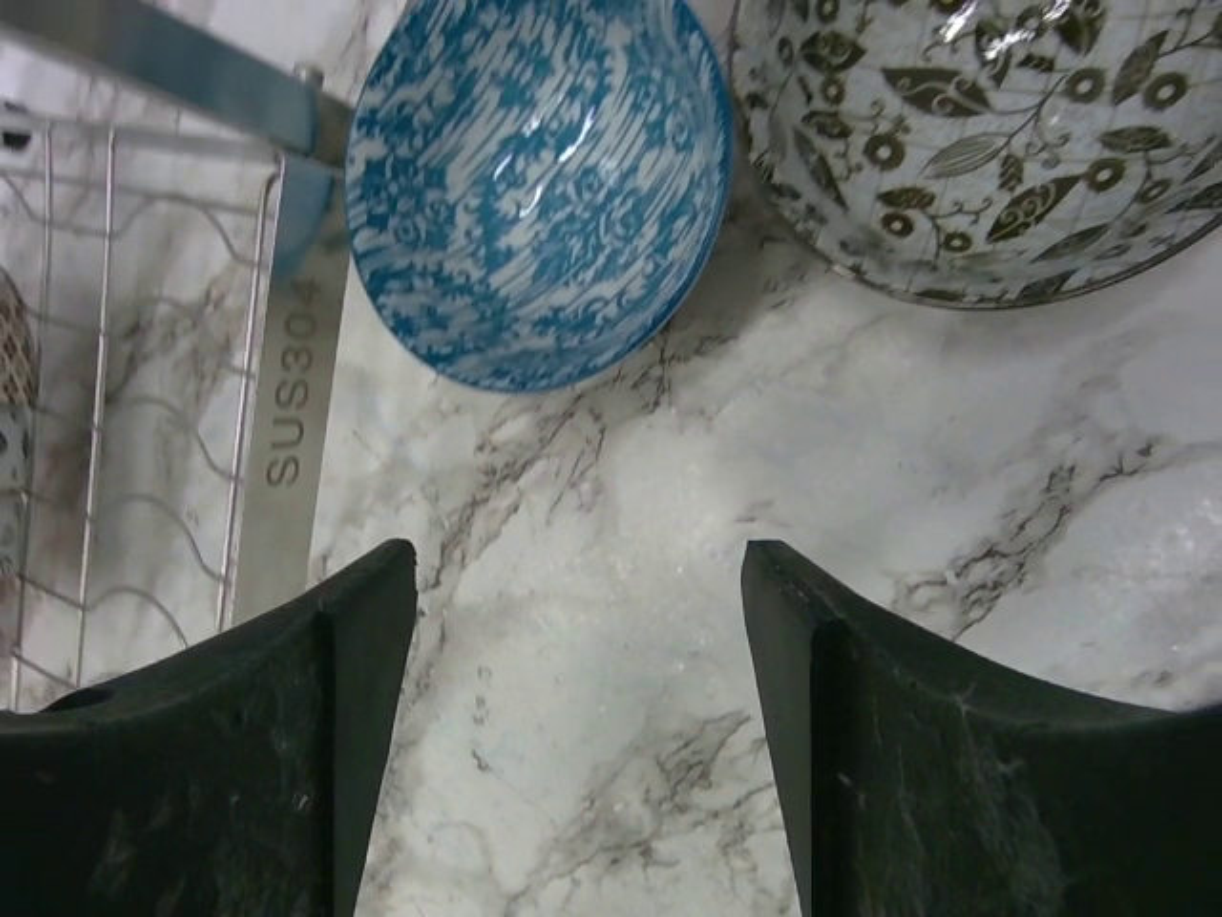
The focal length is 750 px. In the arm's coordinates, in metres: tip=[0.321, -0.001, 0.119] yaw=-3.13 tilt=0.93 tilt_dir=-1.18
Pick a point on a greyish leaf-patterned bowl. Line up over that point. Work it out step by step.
Greyish leaf-patterned bowl: pixel (978, 153)
Where the gripper would land: (731, 505)
Gap right in the image ≈ 0.072 m
Gap up in the image ≈ 0.097 m
Image right, in the arm's axes = (cos(yaw), sin(yaw)) = (cos(-3.13), sin(-3.13)) = (-1.000, -0.012)
Image up, in the arm's axes = (-sin(yaw), cos(yaw)) = (0.012, -1.000)
Move = gap right × image right + gap up × image up = 0.072 × (-1.000, -0.012) + 0.097 × (0.012, -1.000) = (-0.071, -0.098) m
Target = tip + move = (0.321, -0.001) + (-0.071, -0.098) = (0.250, -0.099) m
Distance to move = √((-0.071)² + (-0.098)²) = 0.121 m
Lined up to begin with (within 0.02 m)? 0.121 ≥ 0.02, so no
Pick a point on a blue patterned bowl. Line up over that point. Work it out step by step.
Blue patterned bowl: pixel (541, 148)
Where the gripper would land: (731, 505)
Gap right in the image ≈ -0.057 m
Gap up in the image ≈ 0.117 m
Image right, in the arm's axes = (cos(yaw), sin(yaw)) = (cos(-3.13), sin(-3.13)) = (-1.000, -0.012)
Image up, in the arm's axes = (-sin(yaw), cos(yaw)) = (0.012, -1.000)
Move = gap right × image right + gap up × image up = -0.057 × (-1.000, -0.012) + 0.117 × (0.012, -1.000) = (0.058, -0.116) m
Target = tip + move = (0.321, -0.001) + (0.058, -0.116) = (0.379, -0.117) m
Distance to move = √(0.058² + (-0.116)²) = 0.130 m
Lined up to begin with (within 0.02 m)? 0.130 ≥ 0.02, so no
